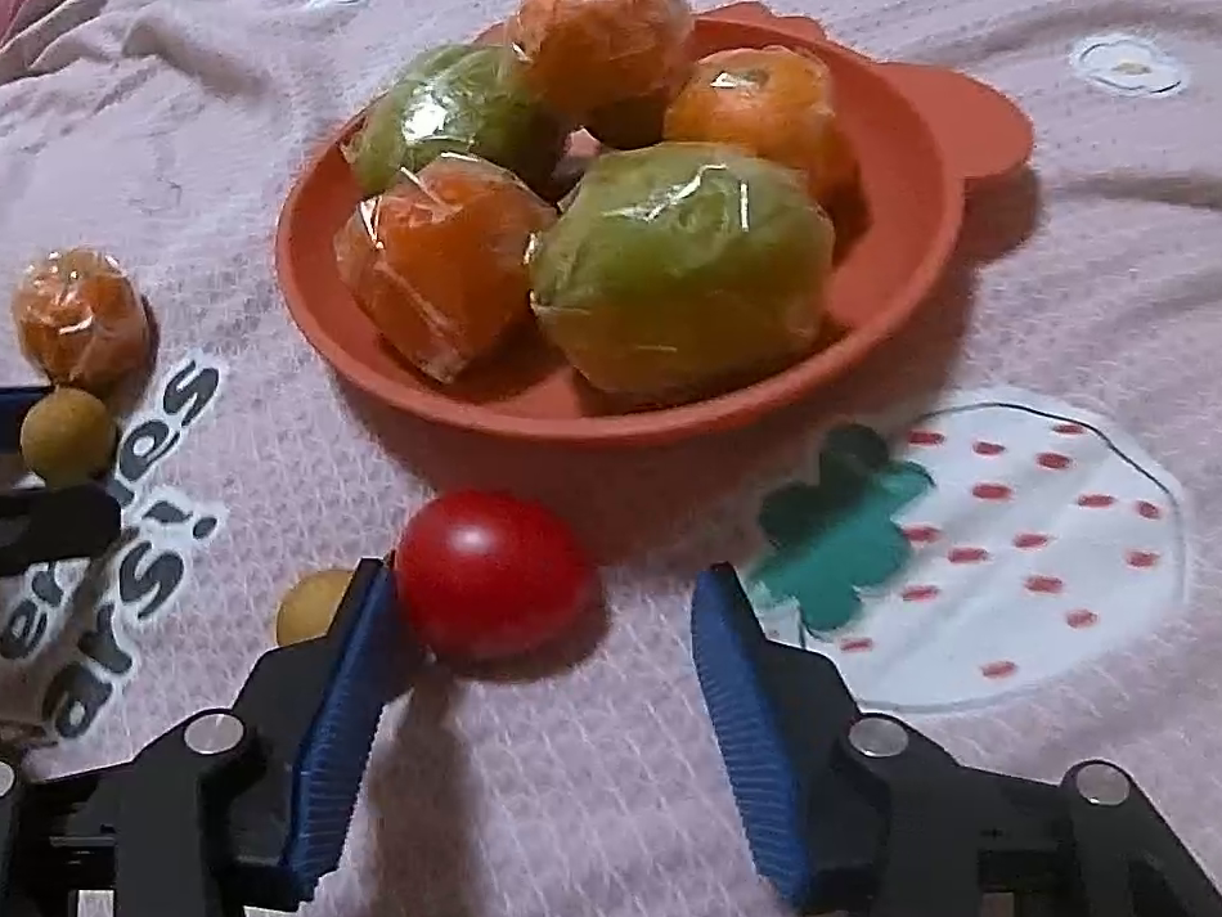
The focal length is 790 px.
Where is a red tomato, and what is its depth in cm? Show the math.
Pixel: (497, 592)
Edge pixels: (479, 492), (514, 658)
Size in pixels = sqrt((514 - 479)**2 + (658 - 492)**2) = 170 px
True size ~ 2.8 cm
Distance = focal length * true size / size in pixels = 790 * 2.8 / 170 = 13.0 cm
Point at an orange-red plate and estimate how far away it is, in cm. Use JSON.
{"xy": [908, 302], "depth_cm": 11.1}
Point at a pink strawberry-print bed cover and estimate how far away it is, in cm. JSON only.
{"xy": [1133, 264], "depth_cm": 12.4}
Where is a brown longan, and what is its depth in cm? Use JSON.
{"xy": [68, 434], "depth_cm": 17.1}
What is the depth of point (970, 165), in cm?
12.7
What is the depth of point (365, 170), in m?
0.175
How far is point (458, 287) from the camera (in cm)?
14.2
